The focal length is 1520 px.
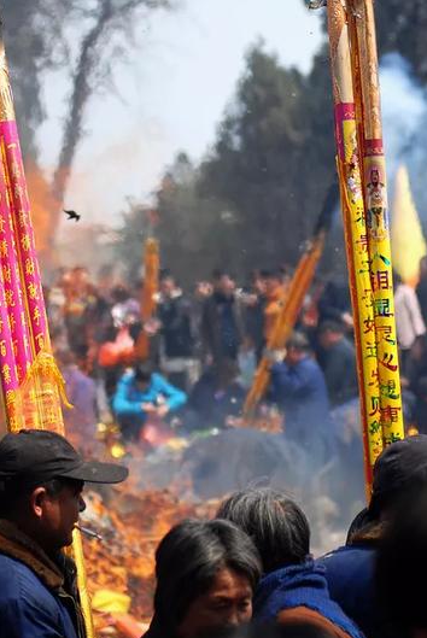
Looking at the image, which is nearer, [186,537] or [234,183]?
[186,537]

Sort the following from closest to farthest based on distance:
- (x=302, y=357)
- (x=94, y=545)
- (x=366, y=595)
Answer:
(x=366, y=595) < (x=94, y=545) < (x=302, y=357)

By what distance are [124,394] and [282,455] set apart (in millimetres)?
1749

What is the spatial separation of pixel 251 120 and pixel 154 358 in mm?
3824

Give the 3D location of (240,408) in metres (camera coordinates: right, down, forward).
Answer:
(0.29, 0.94, 16.20)

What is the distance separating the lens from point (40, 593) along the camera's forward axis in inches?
149

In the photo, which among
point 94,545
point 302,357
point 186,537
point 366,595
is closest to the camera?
point 186,537

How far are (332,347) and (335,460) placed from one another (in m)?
1.14

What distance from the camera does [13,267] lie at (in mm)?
5858

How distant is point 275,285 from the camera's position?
16.7 m

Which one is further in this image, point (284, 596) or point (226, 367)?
point (226, 367)

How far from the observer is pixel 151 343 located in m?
16.3

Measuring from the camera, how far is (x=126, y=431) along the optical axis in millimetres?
15757

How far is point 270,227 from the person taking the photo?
18.3 meters

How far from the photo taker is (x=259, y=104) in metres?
18.5

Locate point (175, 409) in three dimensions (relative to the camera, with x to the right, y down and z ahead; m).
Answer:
(-0.40, 0.95, 16.19)

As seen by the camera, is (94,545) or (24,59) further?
(24,59)

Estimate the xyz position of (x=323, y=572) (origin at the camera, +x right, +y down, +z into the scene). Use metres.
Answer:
(0.27, 0.63, 3.83)

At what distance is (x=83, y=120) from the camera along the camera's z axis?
17435mm

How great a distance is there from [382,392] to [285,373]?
1009 cm

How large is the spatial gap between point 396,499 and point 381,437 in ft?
5.97

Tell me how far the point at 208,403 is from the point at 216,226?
9.27 ft

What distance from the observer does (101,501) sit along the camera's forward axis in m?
14.0
